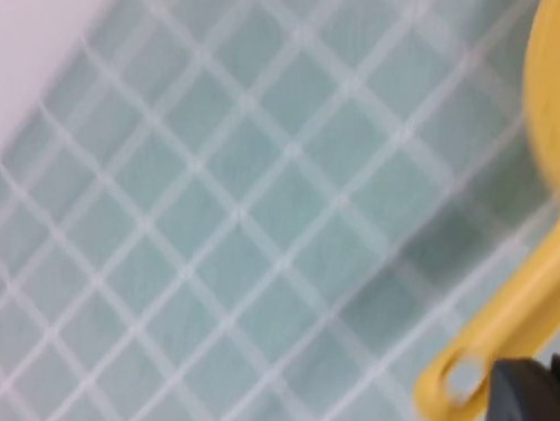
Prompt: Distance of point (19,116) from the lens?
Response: 48.0cm

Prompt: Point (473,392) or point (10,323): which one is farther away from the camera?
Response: Point (10,323)

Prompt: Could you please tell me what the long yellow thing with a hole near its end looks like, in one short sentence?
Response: It looks like the handle of a utensil or tool.

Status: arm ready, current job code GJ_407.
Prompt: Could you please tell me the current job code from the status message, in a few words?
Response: Job code GJ_407

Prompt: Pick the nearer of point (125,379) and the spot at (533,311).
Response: The spot at (533,311)

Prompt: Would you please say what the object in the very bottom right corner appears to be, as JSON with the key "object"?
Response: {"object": "gripper finger"}

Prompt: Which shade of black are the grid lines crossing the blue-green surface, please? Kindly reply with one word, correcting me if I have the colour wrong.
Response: White

